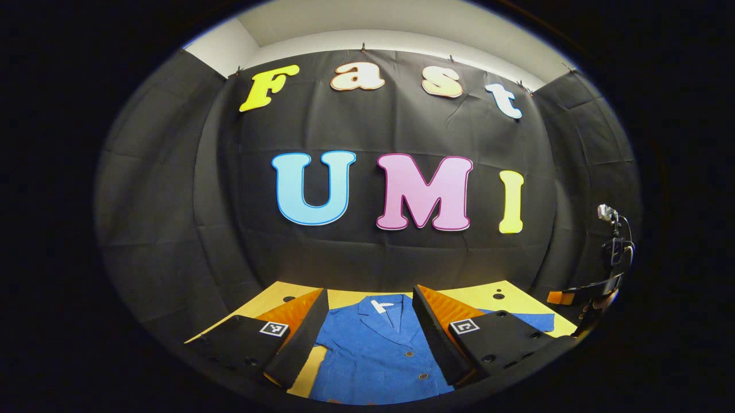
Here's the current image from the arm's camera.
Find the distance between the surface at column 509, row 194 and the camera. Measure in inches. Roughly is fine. ~24 inches.
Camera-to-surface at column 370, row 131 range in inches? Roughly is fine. ~25 inches.
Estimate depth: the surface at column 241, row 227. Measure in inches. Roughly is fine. ~30 inches.
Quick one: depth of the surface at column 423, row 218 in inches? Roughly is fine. ~26 inches.
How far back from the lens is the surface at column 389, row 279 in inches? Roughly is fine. ~29 inches.
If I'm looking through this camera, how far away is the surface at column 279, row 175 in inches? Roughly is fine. ~27 inches.
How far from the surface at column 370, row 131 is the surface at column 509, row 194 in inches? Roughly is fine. ~26 inches.
